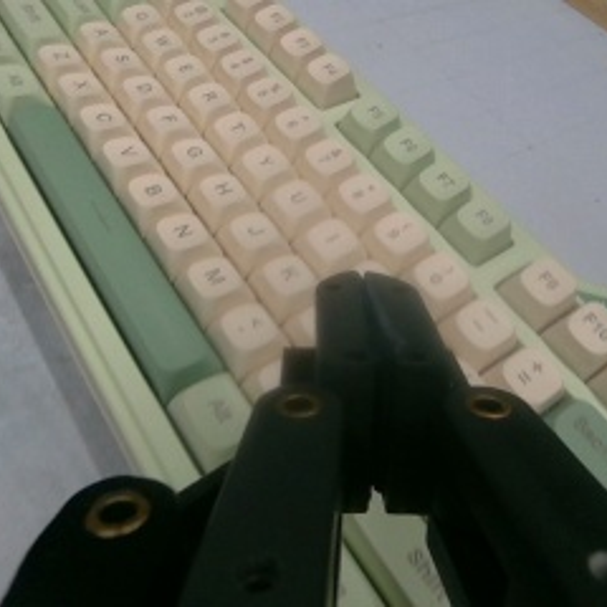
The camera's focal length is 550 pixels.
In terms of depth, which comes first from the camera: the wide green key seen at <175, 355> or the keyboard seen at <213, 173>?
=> The wide green key
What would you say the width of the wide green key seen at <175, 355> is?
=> About 16 mm
